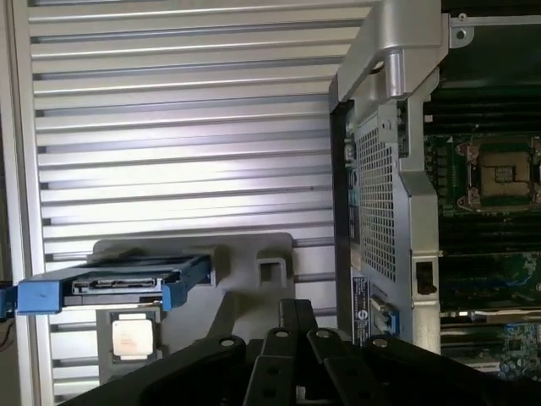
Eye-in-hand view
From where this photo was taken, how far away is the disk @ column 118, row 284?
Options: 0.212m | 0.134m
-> 0.212m
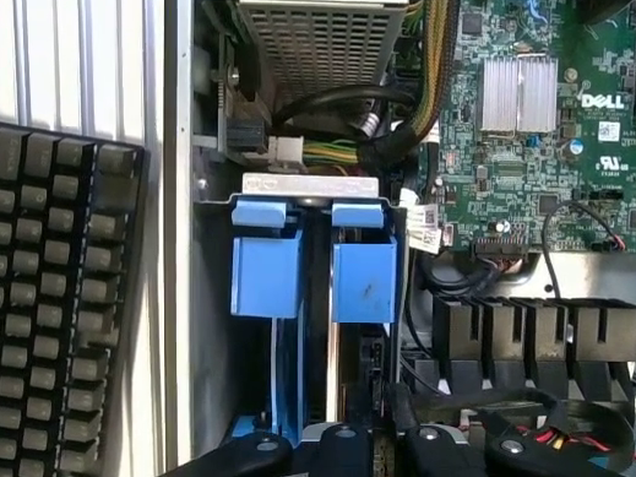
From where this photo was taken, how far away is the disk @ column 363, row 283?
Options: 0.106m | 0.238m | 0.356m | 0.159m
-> 0.159m
